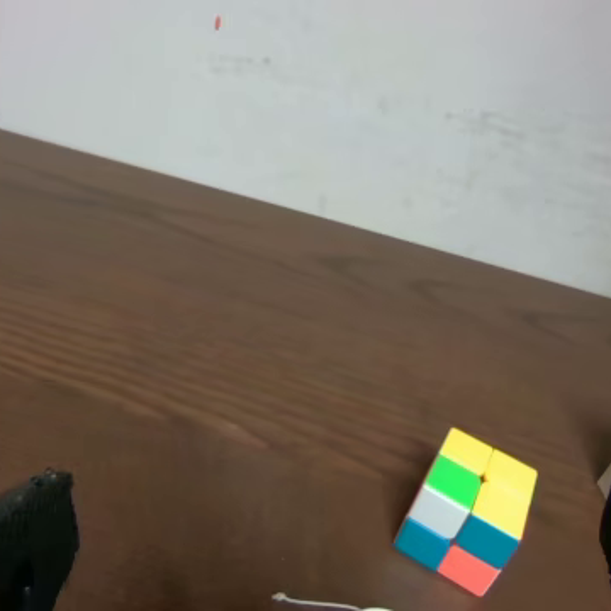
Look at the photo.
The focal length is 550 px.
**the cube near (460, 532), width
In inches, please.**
The real-world width of the cube near (460, 532) is close to 1.9 in.

